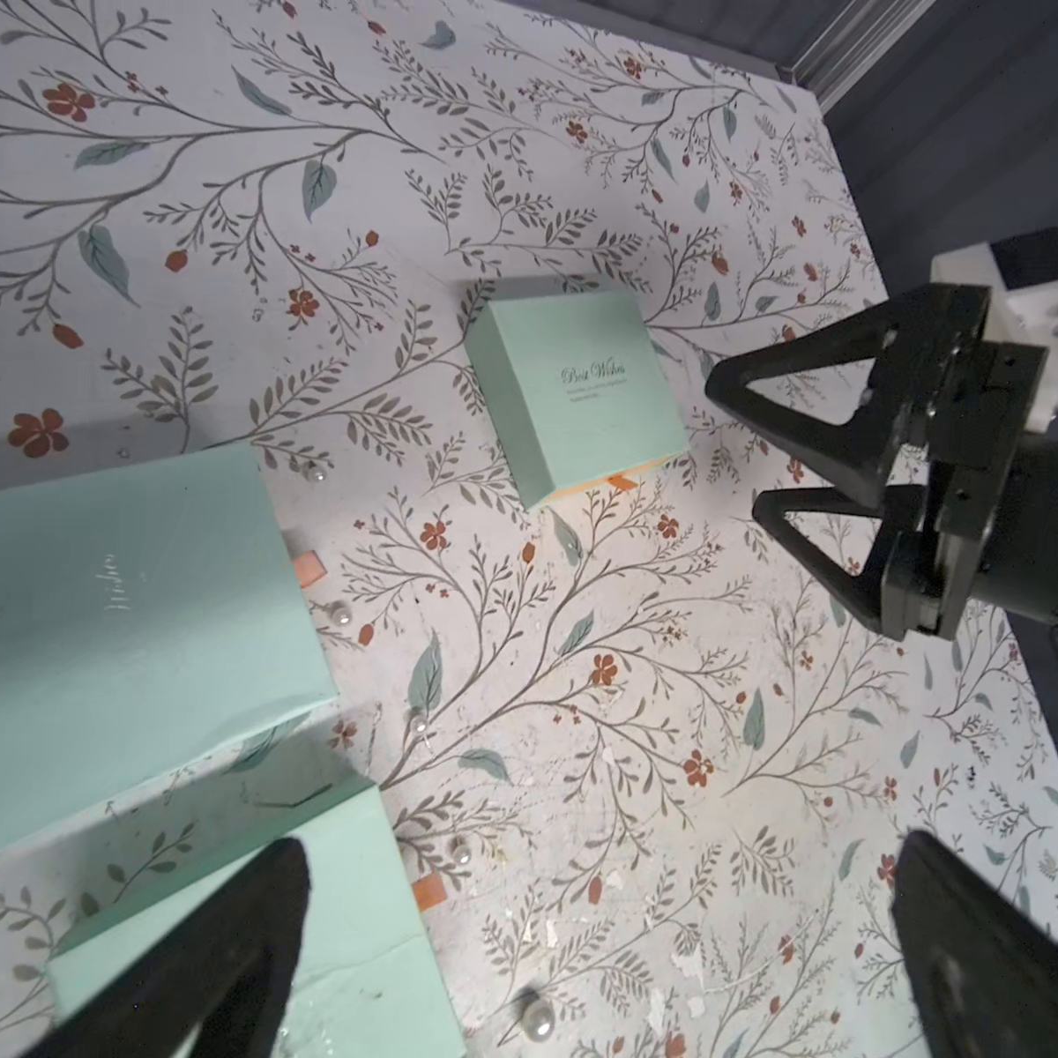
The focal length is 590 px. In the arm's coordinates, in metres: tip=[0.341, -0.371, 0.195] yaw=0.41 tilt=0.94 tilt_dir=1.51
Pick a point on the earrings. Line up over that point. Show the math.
Earrings: pixel (341, 612)
Going straight down, the gripper lands at: (386, 802)
Error right in the picture: about -0.018 m
Error up in the picture: about 0.067 m
Picture right, in the arm's axes = (cos(yaw), sin(yaw)) = (cos(0.41), sin(0.41)) = (0.917, 0.399)
Picture up, in the arm's axes = (-sin(yaw), cos(yaw)) = (-0.399, 0.917)
Move = error right * picture right + error up * picture up = -0.018 * (0.917, 0.399) + 0.067 * (-0.399, 0.917) = (-0.043, 0.054) m
Target = tip + move = (0.341, -0.371) + (-0.043, 0.054) = (0.298, -0.317) m
Distance to move = sqrt((-0.043)^2 + 0.054^2) = 0.069 m
Lined up to begin with (within 0.02 m)? 0.069 >= 0.02, so no
